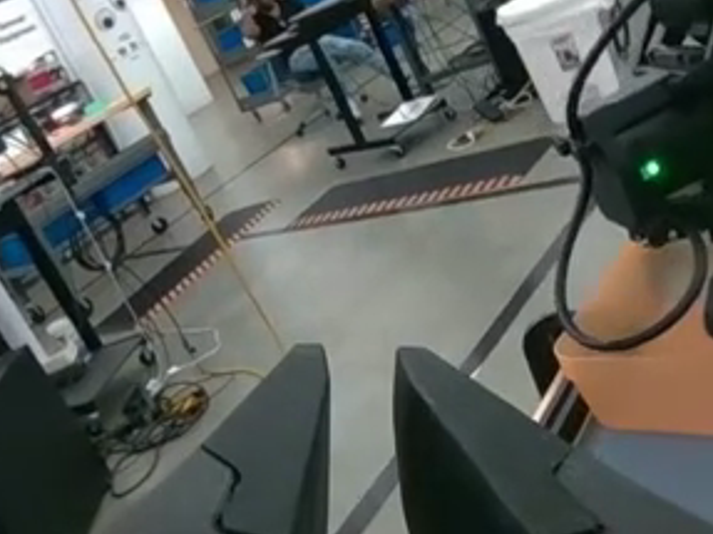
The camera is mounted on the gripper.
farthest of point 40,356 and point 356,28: point 356,28
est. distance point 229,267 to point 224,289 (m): 0.30
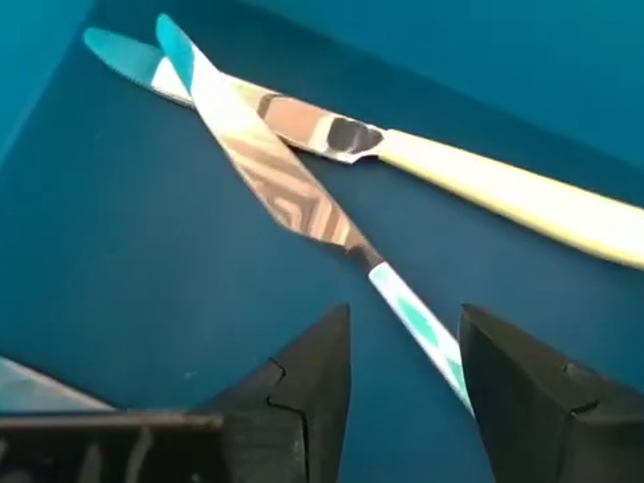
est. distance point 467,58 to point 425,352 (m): 0.10
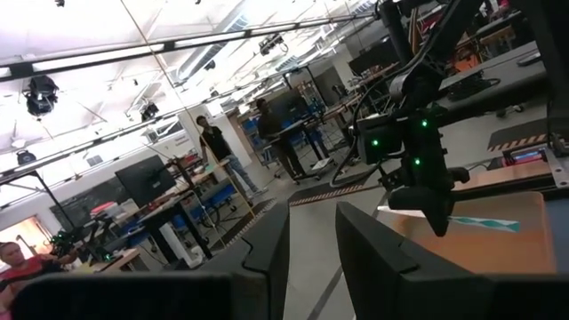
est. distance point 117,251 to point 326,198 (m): 2.38
